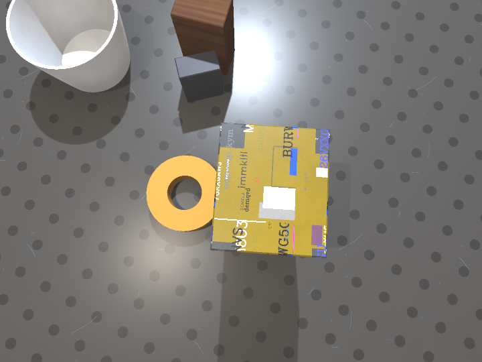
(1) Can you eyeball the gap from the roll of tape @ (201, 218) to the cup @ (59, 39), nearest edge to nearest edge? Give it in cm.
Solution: 9.8
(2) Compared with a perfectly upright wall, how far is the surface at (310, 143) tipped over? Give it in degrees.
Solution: 90
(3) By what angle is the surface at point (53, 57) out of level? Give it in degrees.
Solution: 80
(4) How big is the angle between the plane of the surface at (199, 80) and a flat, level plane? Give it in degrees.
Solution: 90
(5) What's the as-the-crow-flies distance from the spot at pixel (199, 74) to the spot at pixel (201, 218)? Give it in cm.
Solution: 12.7
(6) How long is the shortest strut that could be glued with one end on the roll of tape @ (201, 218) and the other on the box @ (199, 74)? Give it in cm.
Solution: 6.0
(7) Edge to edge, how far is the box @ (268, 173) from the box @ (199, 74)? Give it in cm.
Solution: 8.4
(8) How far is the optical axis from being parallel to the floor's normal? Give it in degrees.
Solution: 10
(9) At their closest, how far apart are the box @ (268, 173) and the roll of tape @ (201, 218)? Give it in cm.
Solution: 0.4
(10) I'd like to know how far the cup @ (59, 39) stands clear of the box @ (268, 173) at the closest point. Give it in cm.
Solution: 14.0
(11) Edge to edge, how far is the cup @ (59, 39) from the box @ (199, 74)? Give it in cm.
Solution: 5.2
